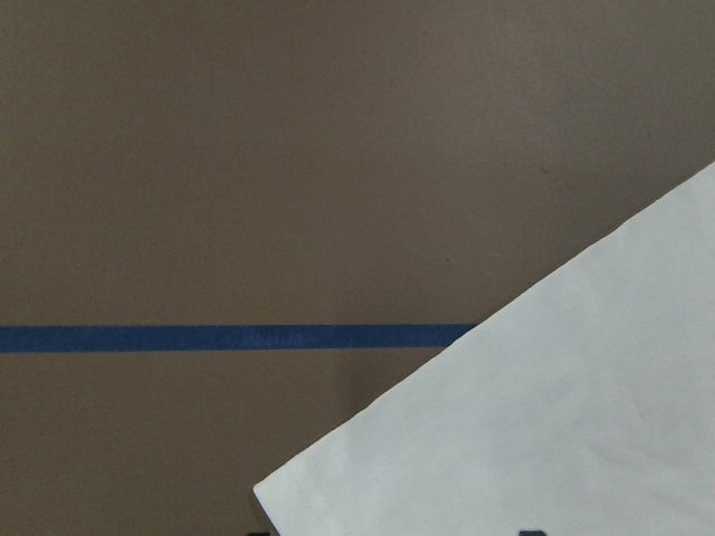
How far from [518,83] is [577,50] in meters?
0.042

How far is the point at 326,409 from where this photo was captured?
0.680 feet

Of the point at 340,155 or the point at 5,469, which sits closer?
the point at 5,469

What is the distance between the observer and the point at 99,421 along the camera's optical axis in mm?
190

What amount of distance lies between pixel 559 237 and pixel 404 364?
0.097 meters

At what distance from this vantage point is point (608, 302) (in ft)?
0.796

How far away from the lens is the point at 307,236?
0.220 m

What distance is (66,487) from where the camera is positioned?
0.602 feet

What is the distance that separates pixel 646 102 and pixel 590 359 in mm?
141

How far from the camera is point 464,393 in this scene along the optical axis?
220mm

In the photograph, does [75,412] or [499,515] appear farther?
[499,515]

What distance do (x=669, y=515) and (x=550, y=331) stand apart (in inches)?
3.76

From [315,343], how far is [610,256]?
14.7 cm

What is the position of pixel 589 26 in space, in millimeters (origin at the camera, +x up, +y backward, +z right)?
(129, -274, 122)

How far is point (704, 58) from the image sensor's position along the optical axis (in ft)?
0.939

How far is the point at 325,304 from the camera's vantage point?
216mm

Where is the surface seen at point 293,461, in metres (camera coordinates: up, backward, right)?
(-0.074, -0.201, -0.025)

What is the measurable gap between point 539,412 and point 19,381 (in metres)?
0.205

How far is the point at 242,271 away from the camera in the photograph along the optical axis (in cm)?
21.1

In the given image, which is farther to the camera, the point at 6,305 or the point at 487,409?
the point at 487,409

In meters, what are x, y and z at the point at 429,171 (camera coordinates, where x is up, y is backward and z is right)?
(0.046, -0.237, 0.033)
